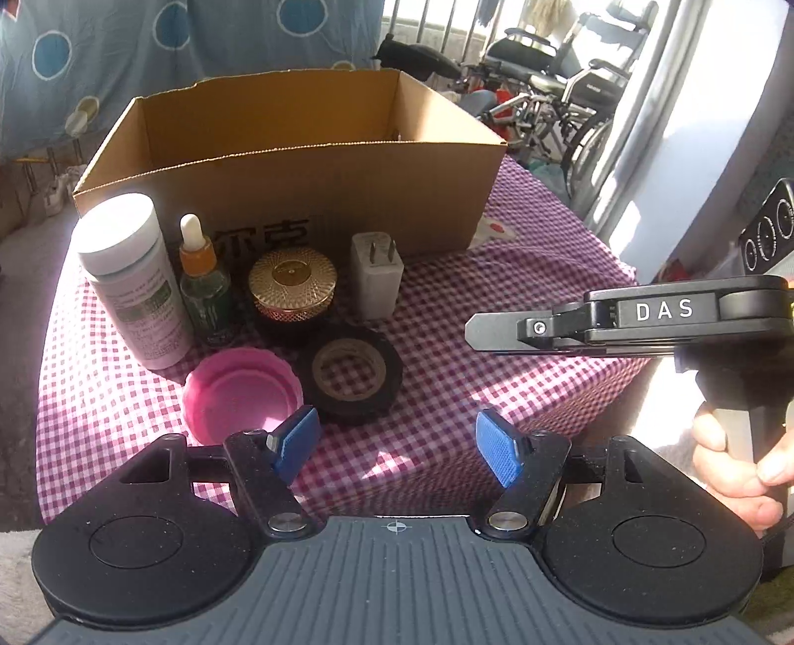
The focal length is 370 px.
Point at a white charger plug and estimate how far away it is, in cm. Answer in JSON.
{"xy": [377, 273], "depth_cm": 22.1}
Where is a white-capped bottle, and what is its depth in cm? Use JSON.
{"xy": [134, 283], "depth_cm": 14.8}
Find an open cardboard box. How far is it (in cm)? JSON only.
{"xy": [298, 164], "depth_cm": 19.4}
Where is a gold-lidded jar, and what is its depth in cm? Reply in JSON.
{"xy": [293, 288], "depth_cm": 20.8}
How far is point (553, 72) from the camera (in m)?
1.278
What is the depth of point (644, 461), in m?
0.072
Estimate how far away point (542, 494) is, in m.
0.068
